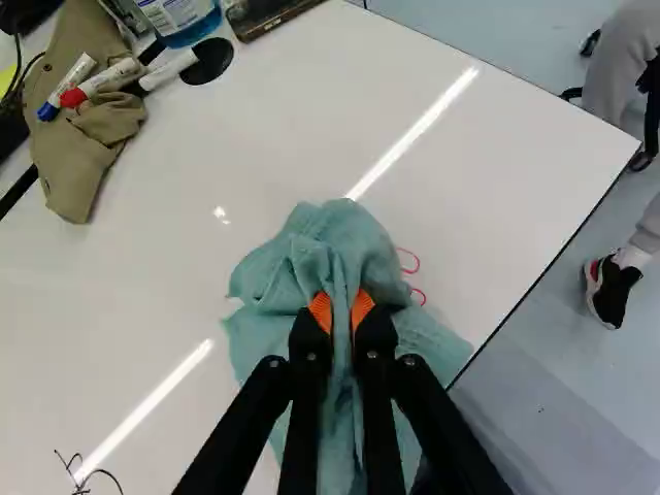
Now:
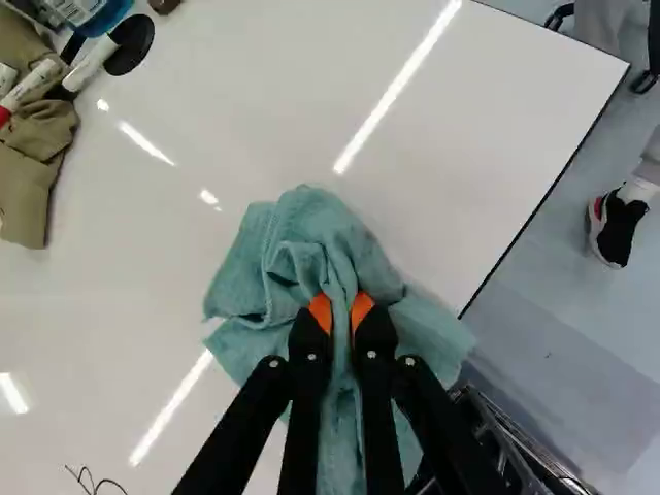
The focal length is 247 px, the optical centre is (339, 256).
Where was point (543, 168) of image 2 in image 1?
[569, 216]
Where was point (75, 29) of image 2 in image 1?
[159, 38]
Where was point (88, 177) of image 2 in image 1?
[146, 167]
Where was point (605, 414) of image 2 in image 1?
[594, 479]
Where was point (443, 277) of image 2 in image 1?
[477, 300]
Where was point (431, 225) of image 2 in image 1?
[469, 251]
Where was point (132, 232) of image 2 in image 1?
[181, 222]
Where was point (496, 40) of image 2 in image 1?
[532, 109]
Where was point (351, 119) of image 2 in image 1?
[403, 153]
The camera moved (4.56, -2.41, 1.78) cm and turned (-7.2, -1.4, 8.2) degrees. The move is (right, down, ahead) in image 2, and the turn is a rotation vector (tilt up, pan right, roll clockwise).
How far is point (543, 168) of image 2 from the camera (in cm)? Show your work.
In image 1: (569, 216)
Lens distortion: small
Corrected for the turn = (569, 216) rotated by (7.2, 1.4, -8.2) degrees = (579, 147)
Parallax in x = 579 - 543 = 36 px
Pixels from centre = 579 - 339 = 240 px
Depth = (focal length * move right - pixels from centre * move ahead) / parallax = (247 * 4.56 - 240 * 1.78) / 36 = (1126.32 - 427.2) / 36 = 699.12 / 36 = 19.4 cm
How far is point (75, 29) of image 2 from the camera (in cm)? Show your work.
In image 1: (159, 38)
Lens distortion: too large to triangulate
Estimated depth: about 30.7 cm
